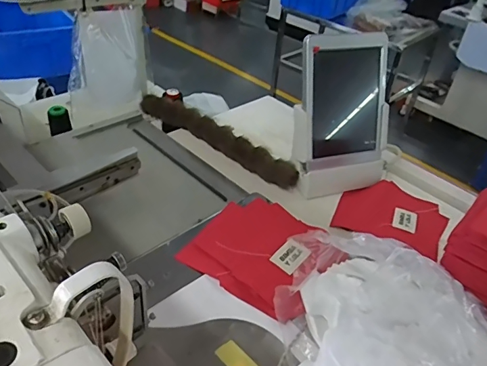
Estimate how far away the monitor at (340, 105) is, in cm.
68.1
